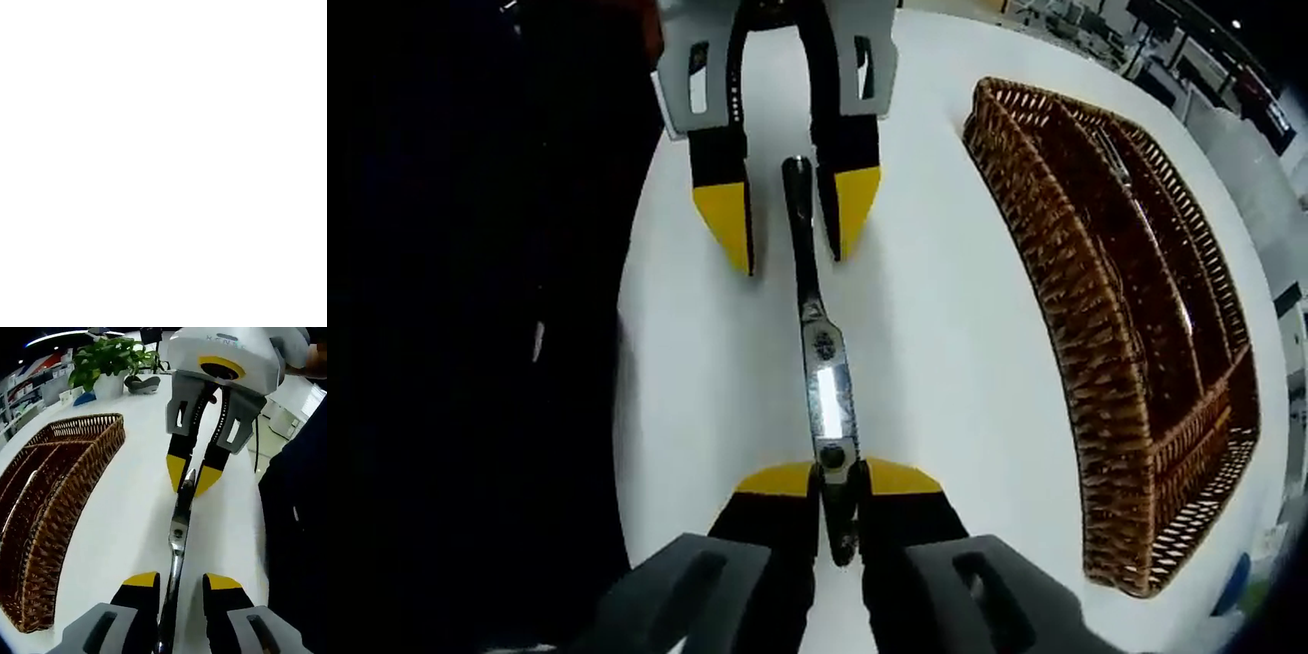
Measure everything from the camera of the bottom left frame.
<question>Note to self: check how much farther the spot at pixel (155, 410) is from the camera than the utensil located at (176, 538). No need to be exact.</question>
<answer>24 centimeters</answer>
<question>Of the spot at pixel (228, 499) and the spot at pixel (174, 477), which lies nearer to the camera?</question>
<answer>the spot at pixel (174, 477)</answer>
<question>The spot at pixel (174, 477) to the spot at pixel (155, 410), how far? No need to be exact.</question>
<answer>32 centimeters</answer>
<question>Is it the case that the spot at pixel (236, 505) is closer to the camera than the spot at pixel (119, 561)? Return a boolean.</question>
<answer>false</answer>
